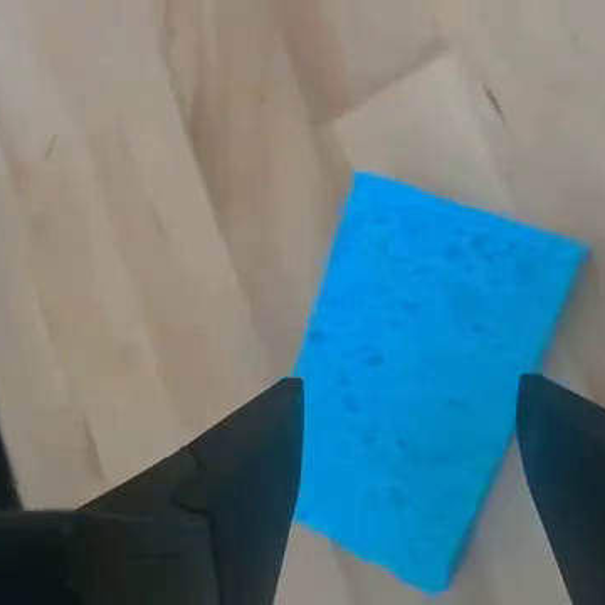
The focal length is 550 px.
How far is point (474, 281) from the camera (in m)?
0.137
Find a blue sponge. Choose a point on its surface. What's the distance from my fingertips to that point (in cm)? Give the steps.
Where the fingertips would meet: pixel (416, 398), depth ≈ 10.9 cm
Blue sponge: pixel (447, 279), depth ≈ 14.0 cm
Forward = object depth - fingertip depth = 14.0 - 10.9 = 3.1 cm
Right of the fingertips ≈ 1.1 cm
Down from the fingertips ≈ -2.5 cm
Total distance = √(forward² + right² + down²) = √(3.1² + 1.1² + (-2.5)²) = 4.1 cm
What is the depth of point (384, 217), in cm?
14.6
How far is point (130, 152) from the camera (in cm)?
20.1
